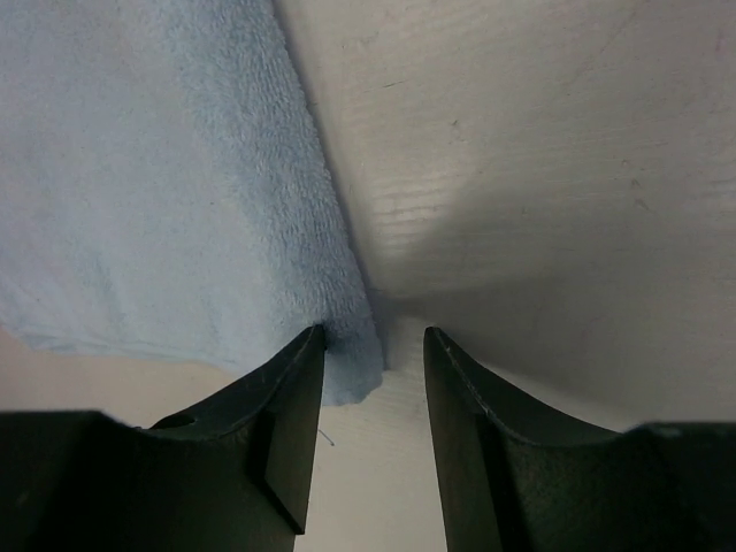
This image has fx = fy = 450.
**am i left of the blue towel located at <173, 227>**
no

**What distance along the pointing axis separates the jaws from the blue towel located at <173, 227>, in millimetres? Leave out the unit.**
55

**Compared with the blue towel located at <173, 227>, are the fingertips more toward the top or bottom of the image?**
bottom

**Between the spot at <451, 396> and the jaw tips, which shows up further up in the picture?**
the jaw tips

